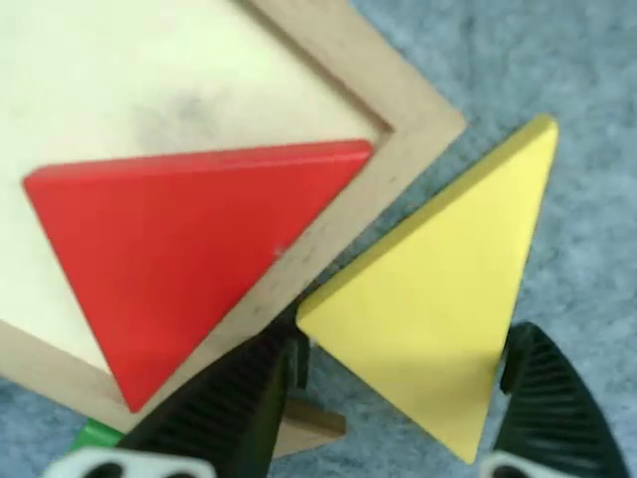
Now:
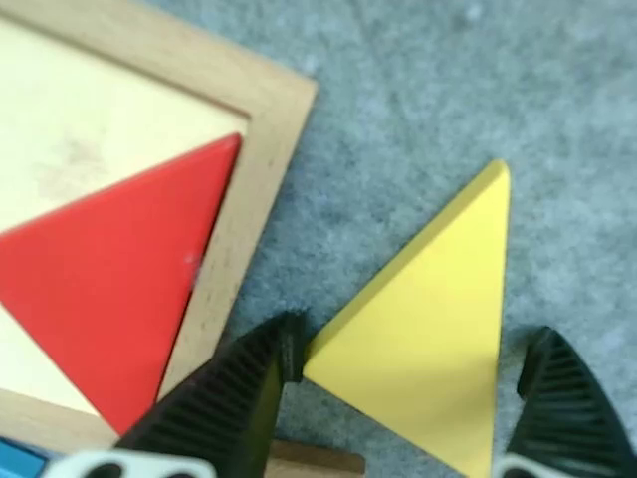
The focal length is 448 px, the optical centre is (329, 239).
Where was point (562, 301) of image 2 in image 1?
[584, 282]
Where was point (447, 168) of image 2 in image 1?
[504, 117]
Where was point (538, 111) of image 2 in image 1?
[614, 70]
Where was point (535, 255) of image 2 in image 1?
[570, 229]
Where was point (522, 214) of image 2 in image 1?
[567, 181]
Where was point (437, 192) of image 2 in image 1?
[487, 141]
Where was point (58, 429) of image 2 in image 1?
[16, 345]
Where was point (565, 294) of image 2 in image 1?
[589, 275]
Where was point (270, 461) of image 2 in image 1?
hidden
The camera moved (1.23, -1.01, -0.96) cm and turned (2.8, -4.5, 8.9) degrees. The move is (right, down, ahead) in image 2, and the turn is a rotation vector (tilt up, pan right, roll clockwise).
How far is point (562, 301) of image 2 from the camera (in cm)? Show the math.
Same point in image 1: (584, 282)
Lens distortion: small
Without the rotation = (584, 282) rotated by (-2.8, 4.5, -8.9) degrees = (639, 262)
Shift in x = 639 − 562 = 77 px
Pixels from centre = 639 − 329 = 310 px
Depth = (focal length × move right − pixels from centre × move ahead) ÷ shift = (448 × 1.23 − 310 × (-0.96)) ÷ 77 = (551.04 − (-297.6)) ÷ 77 = 848.64 ÷ 77 = 11.0 cm
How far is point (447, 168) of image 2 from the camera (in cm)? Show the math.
Same point in image 1: (504, 117)
Lens distortion: small
Without the rotation = (504, 117) rotated by (-2.8, 4.5, -8.9) degrees = (523, 108)
Shift in x = 523 − 447 = 76 px
Pixels from centre = 523 − 329 = 194 px
Depth = (focal length × move right − pixels from centre × move ahead) ÷ shift = (448 × 1.23 − 194 × (-0.96)) ÷ 76 = (551.04 − (-186.24)) ÷ 76 = 737.28 ÷ 76 = 9.7 cm
